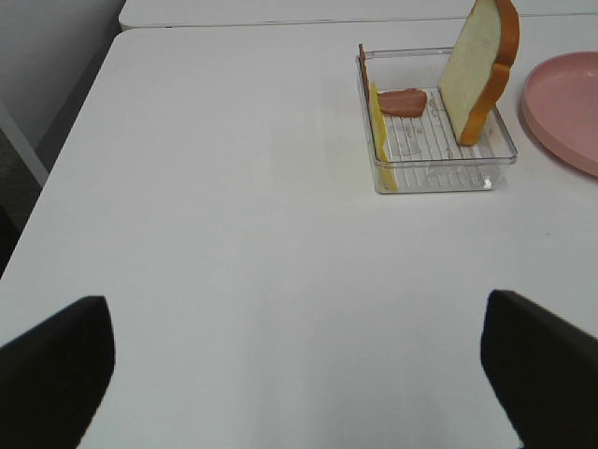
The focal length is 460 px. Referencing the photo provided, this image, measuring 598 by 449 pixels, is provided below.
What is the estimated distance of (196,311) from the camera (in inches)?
15.33

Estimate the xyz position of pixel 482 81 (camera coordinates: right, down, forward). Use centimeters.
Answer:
(18.3, -12.0, 45.7)

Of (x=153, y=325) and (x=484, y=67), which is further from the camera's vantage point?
(x=484, y=67)

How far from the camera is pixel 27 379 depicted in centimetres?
8.5

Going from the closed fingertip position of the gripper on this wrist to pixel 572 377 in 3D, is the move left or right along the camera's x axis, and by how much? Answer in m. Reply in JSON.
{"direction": "right", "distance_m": 0.052}

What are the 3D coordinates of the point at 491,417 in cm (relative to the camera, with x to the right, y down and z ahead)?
(13.7, 15.0, 32.8)

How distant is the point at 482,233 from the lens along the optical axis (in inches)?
17.11

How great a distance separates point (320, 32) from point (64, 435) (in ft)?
2.140

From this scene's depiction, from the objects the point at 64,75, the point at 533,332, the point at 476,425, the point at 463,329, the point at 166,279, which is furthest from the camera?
the point at 64,75

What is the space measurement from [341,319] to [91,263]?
23.3 centimetres

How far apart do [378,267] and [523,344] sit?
312mm

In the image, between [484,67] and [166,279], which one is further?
[484,67]

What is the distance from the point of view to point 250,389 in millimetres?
346

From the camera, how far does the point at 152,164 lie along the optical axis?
1.665 ft

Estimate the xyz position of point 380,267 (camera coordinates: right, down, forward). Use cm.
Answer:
(7.5, 5.6, 41.3)

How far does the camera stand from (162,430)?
1.082 ft

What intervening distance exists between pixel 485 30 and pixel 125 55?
467 mm

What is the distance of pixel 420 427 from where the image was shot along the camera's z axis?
32.6cm

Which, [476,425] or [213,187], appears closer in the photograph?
[476,425]

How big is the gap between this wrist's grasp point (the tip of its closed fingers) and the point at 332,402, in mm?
246

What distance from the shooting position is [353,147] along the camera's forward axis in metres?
0.516

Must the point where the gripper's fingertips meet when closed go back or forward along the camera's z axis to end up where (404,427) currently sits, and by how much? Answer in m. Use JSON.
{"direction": "forward", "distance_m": 0.205}

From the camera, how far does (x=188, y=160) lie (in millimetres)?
510

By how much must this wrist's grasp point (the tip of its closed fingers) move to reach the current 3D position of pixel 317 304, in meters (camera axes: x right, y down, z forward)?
(0.017, 0.053, 0.270)

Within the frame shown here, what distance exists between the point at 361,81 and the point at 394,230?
18.5 cm

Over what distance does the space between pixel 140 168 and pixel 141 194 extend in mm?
38

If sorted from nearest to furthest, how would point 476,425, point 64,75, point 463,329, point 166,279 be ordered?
1. point 476,425
2. point 463,329
3. point 166,279
4. point 64,75
